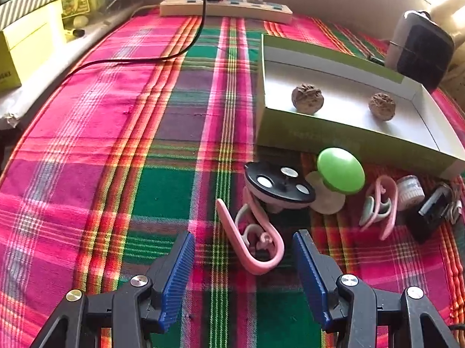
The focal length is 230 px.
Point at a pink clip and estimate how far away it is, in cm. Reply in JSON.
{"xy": [269, 238], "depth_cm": 12.3}
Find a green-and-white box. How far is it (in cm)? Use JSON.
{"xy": [430, 136], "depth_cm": 22.6}
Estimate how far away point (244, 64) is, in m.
0.243
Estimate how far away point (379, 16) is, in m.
0.440
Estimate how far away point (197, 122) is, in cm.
18.0
